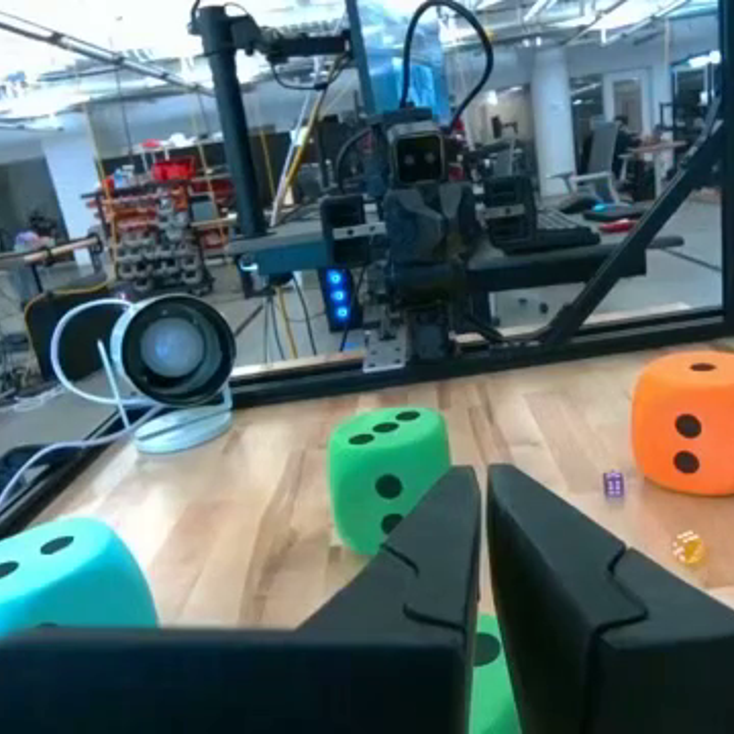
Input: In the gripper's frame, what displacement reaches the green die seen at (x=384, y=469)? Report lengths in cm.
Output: Go 3.5 centimeters to the left, 14.2 centimeters down and 27.1 centimeters forward.
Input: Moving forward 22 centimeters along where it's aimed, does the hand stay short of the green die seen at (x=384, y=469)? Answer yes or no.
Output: yes
